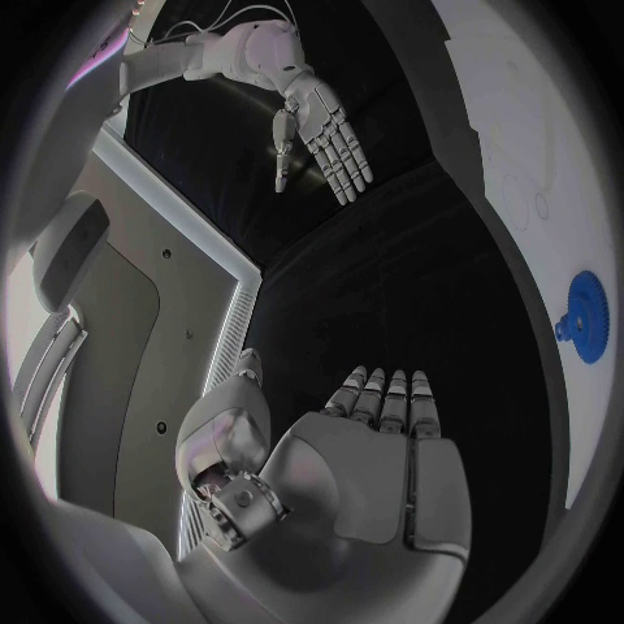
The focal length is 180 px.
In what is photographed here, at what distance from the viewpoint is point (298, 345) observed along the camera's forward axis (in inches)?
29.85

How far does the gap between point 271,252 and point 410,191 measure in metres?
0.943

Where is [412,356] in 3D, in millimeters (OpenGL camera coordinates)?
(273, -96, -443)

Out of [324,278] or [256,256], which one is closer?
[324,278]

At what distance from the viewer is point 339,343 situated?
24.47 inches

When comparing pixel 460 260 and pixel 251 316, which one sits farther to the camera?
pixel 251 316

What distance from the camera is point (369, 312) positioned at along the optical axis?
58.8cm

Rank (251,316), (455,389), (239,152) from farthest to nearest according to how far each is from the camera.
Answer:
(251,316)
(239,152)
(455,389)

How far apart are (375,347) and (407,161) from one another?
81.3 cm

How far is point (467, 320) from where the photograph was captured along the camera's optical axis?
0.356m

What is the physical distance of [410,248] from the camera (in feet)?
1.841

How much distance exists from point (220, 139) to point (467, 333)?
1.340 m

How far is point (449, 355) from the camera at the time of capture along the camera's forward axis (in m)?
0.370

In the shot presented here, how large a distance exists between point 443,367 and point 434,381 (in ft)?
0.124

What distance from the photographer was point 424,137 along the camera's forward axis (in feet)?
2.013

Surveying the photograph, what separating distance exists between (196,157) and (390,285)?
129.3cm

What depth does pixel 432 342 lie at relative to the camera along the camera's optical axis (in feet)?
1.361

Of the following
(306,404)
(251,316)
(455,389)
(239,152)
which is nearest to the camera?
(455,389)

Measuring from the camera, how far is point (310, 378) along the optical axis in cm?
64.7

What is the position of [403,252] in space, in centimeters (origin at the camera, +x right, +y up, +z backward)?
(32.1, 17.7, -57.7)

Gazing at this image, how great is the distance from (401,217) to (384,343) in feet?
1.426

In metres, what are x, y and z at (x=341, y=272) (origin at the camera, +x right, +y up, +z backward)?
(0.115, 0.145, -0.756)

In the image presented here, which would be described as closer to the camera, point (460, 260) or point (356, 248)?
point (460, 260)
